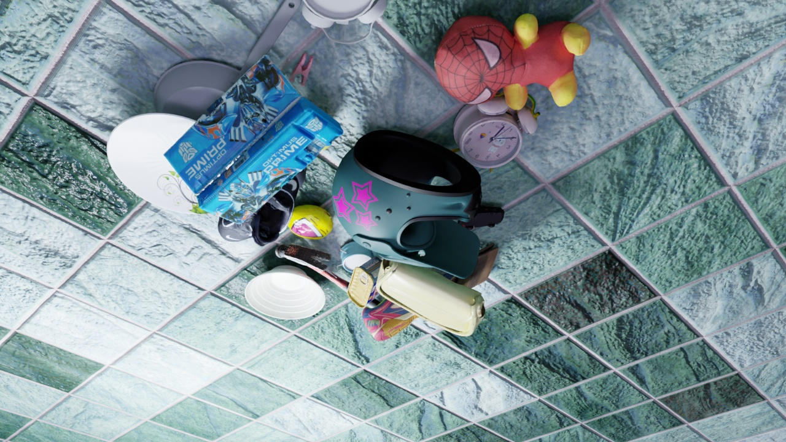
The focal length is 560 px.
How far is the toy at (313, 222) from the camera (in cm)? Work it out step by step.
Opposite edges: (288, 223), (333, 223)
Physical size ≈ 8.9 cm
Apparent size = 333 - 288 = 45 px
Distance from the camera = focal length × physical size / apparent size = 560 × 8.9 / 45 = 110.8 cm
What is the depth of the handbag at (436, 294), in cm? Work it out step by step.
Opposite edges: (379, 271), (482, 320)
Physical size ≈ 22.2 cm
Apparent size = √((482 - 379)² + (320 - 271)²) = 114 px
Distance from the camera = focal length × physical size / apparent size = 560 × 22.2 / 114 = 109.1 cm
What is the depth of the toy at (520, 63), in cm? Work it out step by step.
Opposite edges: (434, 61), (576, 77)
Physical size ≈ 20.8 cm
Apparent size = √((576 - 434)² + (77 - 61)²) = 143 px
Distance from the camera = focal length × physical size / apparent size = 560 × 20.8 / 143 = 81.5 cm
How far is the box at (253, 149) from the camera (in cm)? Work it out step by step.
Opposite edges: (196, 209), (308, 100)
Physical size ≈ 24.1 cm
Apparent size = √((308 - 196)² + (209 - 100)²) = 156 px
Distance from the camera = focal length × physical size / apparent size = 560 × 24.1 / 156 = 86.5 cm
